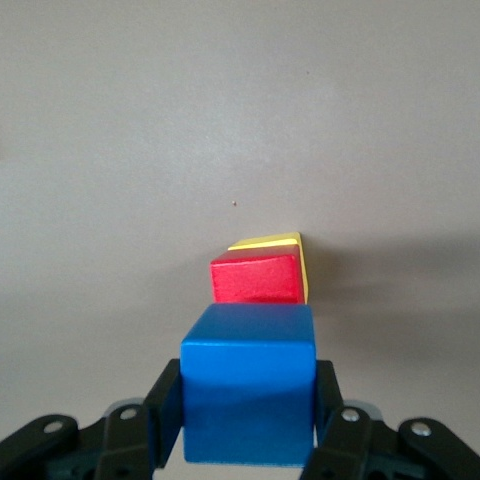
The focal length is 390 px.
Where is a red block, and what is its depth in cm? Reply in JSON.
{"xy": [248, 275], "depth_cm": 21.8}
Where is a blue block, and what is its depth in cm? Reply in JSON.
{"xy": [248, 354], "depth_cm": 13.5}
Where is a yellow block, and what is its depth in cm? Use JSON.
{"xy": [283, 239], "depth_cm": 28.3}
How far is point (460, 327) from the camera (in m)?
0.307
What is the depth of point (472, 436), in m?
0.316
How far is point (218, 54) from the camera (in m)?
0.300
